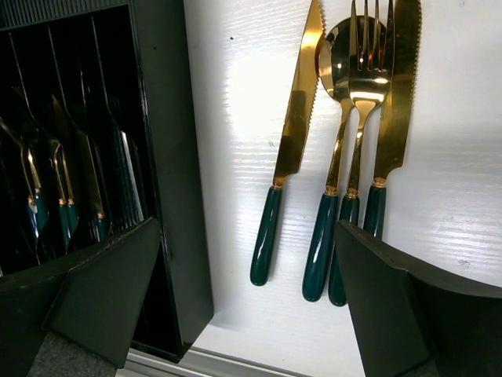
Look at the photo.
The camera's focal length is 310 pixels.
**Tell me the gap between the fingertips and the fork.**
0.113 m

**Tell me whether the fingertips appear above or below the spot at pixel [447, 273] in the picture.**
Above

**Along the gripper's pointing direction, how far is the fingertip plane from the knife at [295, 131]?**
0.075 m

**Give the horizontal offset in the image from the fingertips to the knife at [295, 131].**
Right 0.030 m

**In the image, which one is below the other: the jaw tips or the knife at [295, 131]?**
The jaw tips

